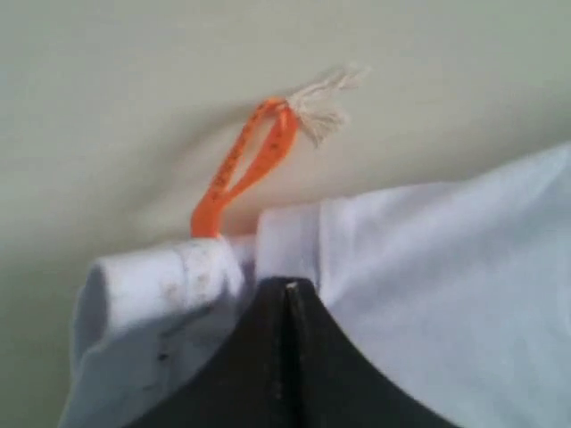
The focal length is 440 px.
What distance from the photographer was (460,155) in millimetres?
141

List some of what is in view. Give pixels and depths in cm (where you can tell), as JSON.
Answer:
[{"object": "orange tag", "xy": [245, 165], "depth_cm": 14.5}, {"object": "collar", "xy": [161, 275]}]

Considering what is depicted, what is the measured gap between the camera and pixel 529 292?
13.7 centimetres

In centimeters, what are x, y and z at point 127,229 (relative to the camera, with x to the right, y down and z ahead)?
(-5.0, 1.1, 14.2)

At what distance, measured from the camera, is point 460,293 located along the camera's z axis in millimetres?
136

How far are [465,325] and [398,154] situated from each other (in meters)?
0.06

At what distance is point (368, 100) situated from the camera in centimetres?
14.6

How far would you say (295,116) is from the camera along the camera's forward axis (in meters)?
0.15

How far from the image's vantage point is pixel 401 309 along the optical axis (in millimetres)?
134

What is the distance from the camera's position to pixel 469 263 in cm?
13.7

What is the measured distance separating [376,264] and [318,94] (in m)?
0.06

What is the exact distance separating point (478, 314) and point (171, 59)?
12.9 centimetres

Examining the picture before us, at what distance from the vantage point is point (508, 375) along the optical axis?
0.434ft

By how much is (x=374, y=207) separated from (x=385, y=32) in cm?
6.0

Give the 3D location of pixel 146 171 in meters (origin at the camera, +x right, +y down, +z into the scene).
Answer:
(-0.045, -0.007, 0.145)
